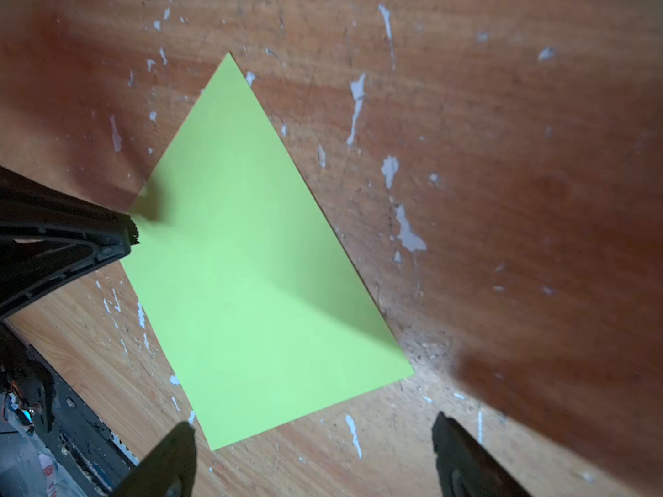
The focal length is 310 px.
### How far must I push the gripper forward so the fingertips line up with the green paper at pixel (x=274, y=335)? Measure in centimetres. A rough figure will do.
approximately 6cm

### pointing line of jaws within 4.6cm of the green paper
yes

